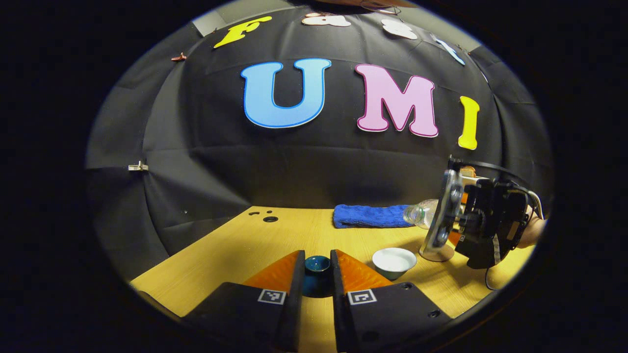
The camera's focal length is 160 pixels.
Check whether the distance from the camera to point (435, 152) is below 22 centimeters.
No
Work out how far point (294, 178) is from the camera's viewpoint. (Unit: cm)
58.6 centimeters
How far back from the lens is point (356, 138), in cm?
50.9 centimeters
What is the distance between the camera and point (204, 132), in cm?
49.4 centimeters
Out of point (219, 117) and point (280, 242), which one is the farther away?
Point (219, 117)
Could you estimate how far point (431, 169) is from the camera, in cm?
53.4 centimeters
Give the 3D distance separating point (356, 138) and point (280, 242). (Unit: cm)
43.1 centimeters
